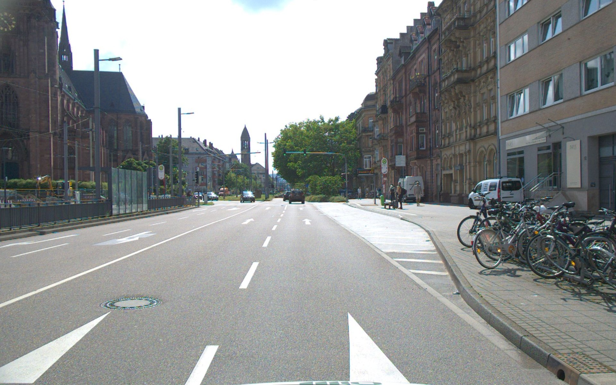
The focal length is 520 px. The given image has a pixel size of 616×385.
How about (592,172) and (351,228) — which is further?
(592,172)

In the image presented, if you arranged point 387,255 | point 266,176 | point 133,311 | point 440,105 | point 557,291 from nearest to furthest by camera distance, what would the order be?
1. point 133,311
2. point 557,291
3. point 387,255
4. point 440,105
5. point 266,176

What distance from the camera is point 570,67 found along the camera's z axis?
25.9 metres

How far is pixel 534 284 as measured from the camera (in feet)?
25.1

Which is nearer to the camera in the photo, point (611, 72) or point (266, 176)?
point (611, 72)

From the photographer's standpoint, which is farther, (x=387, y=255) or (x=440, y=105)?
(x=440, y=105)

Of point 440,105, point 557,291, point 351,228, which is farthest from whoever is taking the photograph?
point 440,105

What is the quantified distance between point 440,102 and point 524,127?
57.3ft

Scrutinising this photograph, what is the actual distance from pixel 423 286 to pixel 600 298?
2.53 meters

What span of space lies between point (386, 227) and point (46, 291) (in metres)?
14.1

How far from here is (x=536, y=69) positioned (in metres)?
29.6

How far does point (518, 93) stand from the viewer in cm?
3274

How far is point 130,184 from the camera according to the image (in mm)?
32967

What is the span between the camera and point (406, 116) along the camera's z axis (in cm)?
6269

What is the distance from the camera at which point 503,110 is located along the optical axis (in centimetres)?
3433

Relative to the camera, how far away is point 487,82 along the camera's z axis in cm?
3719

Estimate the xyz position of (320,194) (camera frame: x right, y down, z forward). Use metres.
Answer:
(0.99, 0.75, 72.89)

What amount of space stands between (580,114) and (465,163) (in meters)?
15.9

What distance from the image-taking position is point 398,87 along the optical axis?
66.4 metres

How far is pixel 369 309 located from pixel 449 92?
38.3 meters

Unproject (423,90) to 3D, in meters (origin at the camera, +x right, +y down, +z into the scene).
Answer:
(11.27, -9.52, 52.67)

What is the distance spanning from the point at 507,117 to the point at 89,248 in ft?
91.7

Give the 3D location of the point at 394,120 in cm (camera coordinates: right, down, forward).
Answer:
(1108, -889, 7018)
